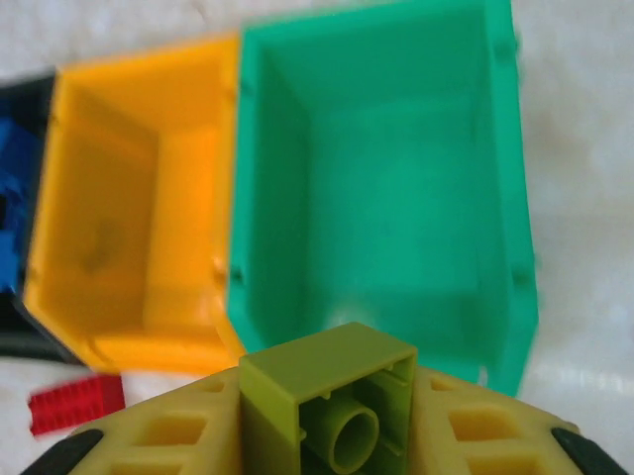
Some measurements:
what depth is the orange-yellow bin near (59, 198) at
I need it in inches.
8.5 inches.
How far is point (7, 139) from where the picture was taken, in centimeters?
27.1 centimeters.
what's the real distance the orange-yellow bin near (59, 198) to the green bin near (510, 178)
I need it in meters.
0.228 meters.
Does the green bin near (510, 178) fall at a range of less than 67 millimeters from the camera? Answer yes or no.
No.
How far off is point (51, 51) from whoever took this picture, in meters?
0.353 meters.
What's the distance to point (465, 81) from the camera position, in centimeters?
21.0 centimeters.
